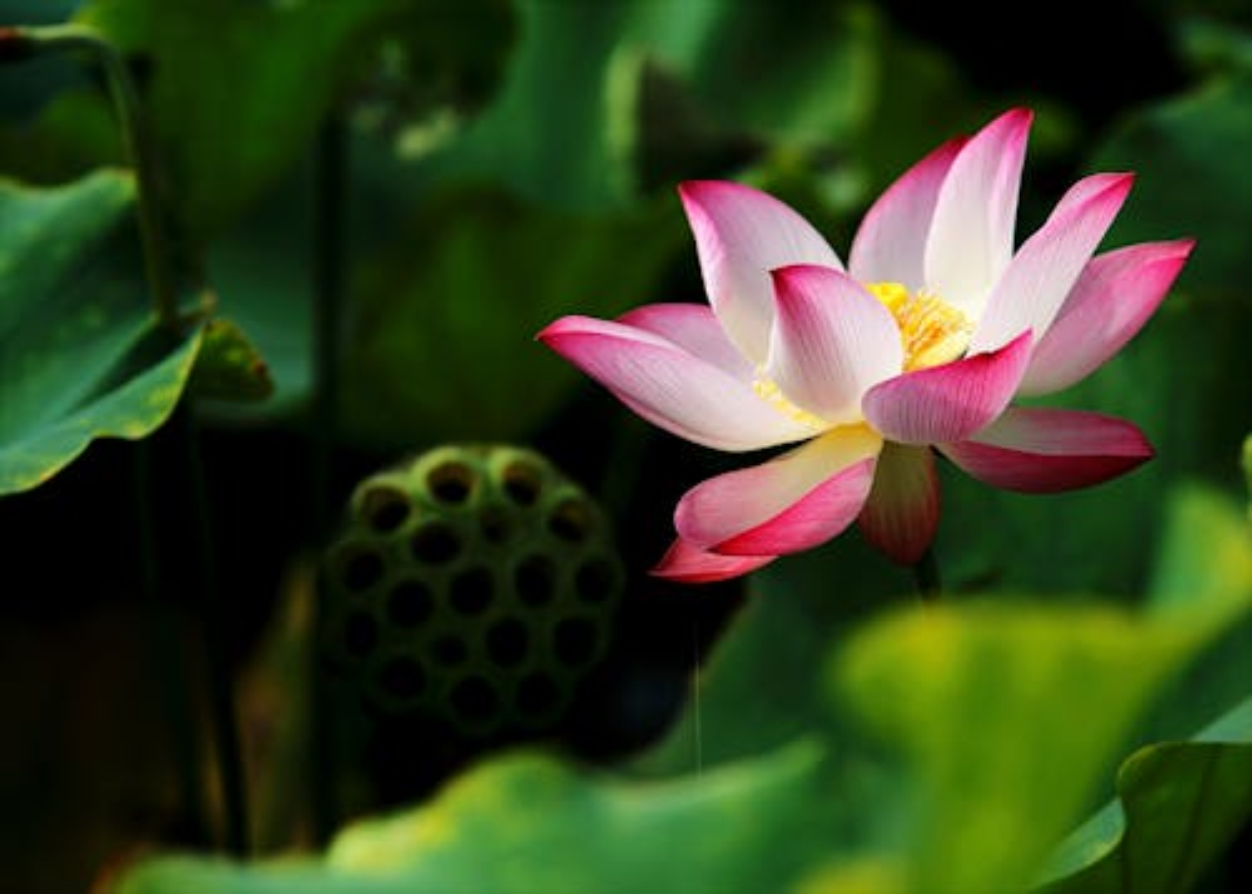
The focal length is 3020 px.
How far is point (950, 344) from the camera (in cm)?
91.5
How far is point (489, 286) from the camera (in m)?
1.399
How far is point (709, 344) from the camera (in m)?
0.907
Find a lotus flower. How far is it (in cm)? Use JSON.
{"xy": [880, 354], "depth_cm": 83.6}
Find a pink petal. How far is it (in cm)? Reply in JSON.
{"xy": [672, 386], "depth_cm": 83.4}
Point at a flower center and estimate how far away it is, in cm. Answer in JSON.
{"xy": [925, 324], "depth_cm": 92.3}
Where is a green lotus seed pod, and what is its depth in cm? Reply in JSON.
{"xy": [472, 589], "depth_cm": 100.5}
